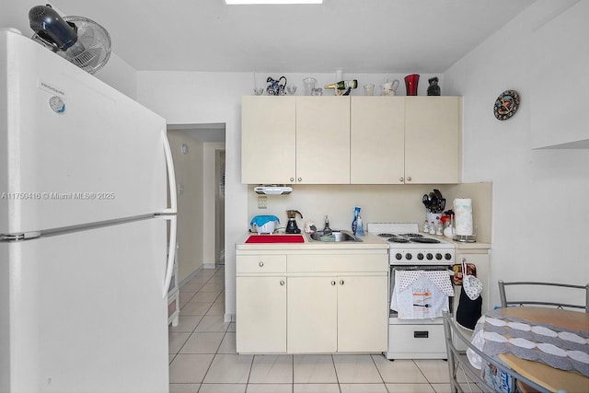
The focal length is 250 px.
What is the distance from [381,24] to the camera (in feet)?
5.99

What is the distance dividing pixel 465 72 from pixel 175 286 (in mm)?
3333

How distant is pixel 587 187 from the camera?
1.39m

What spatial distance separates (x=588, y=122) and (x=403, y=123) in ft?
3.97

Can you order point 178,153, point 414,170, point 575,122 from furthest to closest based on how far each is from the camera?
point 178,153 → point 414,170 → point 575,122

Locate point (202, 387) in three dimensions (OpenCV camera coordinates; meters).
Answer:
(-0.63, 1.30, 1.74)

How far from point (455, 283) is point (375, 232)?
800mm

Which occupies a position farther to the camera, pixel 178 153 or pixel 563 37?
pixel 178 153

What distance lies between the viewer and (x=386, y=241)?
2068 millimetres

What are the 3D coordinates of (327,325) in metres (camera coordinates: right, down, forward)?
(0.25, 1.00, 1.97)

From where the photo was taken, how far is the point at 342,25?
6.01 ft

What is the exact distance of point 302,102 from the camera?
2250mm

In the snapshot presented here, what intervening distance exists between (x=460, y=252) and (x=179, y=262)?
10.5ft

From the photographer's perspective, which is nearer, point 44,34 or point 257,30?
point 44,34

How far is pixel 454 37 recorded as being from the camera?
1979 mm

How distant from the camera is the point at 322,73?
2564 mm

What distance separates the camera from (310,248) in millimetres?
1979

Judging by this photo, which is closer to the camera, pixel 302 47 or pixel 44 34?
pixel 44 34

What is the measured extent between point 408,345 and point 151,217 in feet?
6.71

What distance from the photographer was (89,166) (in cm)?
82

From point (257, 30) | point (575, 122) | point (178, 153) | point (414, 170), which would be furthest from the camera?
point (178, 153)

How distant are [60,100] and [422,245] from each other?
2174 millimetres

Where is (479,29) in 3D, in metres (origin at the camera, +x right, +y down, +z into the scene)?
(1.37, -1.23, 1.88)
